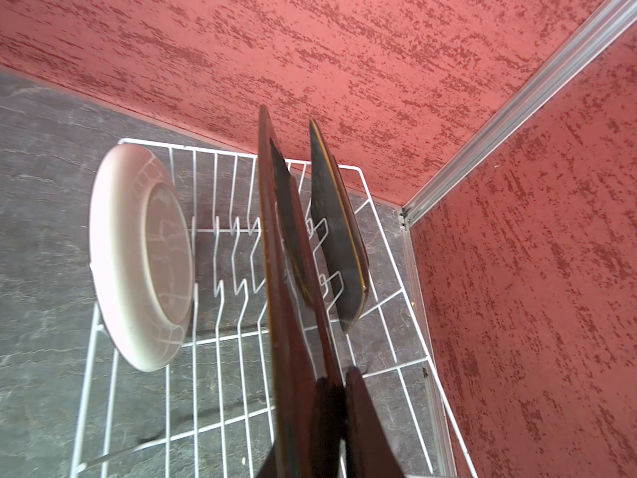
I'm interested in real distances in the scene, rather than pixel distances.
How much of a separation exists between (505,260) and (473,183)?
165 mm

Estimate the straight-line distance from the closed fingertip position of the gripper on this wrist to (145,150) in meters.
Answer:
0.258

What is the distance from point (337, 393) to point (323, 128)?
484 millimetres

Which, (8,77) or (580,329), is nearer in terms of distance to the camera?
(580,329)

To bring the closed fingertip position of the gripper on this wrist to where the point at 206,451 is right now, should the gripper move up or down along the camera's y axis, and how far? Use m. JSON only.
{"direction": "down", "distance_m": 0.163}

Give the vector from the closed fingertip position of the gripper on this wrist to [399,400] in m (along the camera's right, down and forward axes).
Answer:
(0.120, 0.176, 0.308)

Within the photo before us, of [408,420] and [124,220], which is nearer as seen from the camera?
[124,220]

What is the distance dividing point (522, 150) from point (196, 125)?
58.3 cm

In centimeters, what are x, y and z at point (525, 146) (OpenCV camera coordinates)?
(34.7, -14.5, 43.7)

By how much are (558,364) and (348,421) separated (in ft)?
1.353

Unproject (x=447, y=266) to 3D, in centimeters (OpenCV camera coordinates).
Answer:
(26.3, 5.1, 54.2)

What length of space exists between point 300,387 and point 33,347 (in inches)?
14.32

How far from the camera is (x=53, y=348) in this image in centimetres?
28.8

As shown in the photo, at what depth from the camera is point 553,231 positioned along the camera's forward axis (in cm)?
37.3

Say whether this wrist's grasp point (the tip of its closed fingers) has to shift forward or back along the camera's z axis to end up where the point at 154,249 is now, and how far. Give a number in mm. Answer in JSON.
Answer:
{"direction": "forward", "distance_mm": 134}

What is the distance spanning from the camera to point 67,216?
353 mm

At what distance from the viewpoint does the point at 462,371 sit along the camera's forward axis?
46.2cm

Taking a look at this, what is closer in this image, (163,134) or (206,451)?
(206,451)

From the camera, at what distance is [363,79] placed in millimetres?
429

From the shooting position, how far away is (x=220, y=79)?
1.429 feet

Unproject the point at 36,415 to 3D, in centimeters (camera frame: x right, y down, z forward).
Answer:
(-26.4, 15.5, 26.2)

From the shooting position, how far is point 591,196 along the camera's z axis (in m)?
0.340

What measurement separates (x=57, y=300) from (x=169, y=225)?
0.165m

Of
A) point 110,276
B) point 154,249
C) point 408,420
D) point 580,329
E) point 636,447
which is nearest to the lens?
point 110,276

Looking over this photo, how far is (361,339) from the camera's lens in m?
0.428

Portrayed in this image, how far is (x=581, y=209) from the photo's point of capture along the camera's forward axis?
347 mm

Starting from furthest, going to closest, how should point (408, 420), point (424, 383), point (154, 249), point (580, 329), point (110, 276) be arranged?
point (424, 383), point (408, 420), point (580, 329), point (154, 249), point (110, 276)
